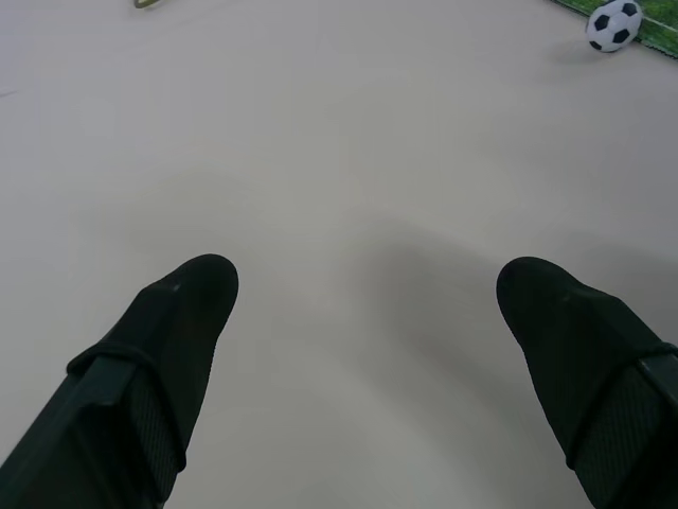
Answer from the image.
Prompt: Is the ball near (x=613, y=25) more in the foreground than the spot at (x=568, y=449)? Reply YES or NO.
Response: NO

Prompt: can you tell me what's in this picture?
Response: two dark gripper fingers reach over a mostly bare, pale surface, with a little soccer ball by a green grass-patterned item in the top right corner and a bit of something greenish at the top edge.

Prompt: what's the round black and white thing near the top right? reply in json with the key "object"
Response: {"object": "soccer ball"}

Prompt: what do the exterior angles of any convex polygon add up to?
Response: 360 degrees

